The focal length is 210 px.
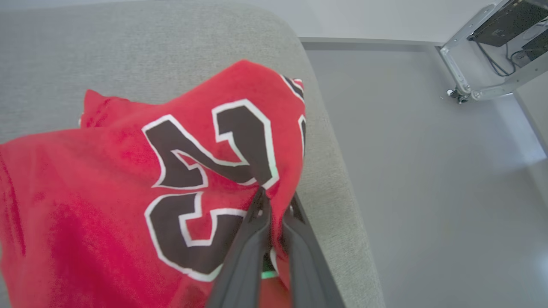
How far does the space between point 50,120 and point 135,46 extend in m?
0.116

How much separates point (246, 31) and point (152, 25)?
0.120m

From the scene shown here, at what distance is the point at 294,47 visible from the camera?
0.963ft

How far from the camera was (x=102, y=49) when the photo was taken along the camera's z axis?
0.753 feet

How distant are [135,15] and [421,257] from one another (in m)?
0.668

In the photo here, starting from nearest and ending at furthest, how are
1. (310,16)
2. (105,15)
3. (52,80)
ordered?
(52,80) < (105,15) < (310,16)

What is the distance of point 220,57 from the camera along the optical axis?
0.258 m

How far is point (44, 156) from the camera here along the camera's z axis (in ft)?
0.508

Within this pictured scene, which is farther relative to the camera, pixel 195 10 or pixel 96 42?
pixel 195 10

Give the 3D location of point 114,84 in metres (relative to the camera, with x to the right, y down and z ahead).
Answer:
(-0.162, -0.072, 0.213)

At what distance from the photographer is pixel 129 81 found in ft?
0.716

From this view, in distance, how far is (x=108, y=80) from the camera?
0.703ft

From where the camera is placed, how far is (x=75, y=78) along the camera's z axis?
0.682 feet

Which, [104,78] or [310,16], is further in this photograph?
[310,16]

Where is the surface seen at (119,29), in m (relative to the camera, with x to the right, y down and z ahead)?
(-0.184, -0.150, 0.246)

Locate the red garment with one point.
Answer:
(85,205)

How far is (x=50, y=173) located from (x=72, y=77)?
11.5cm

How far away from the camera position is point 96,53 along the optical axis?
226 mm
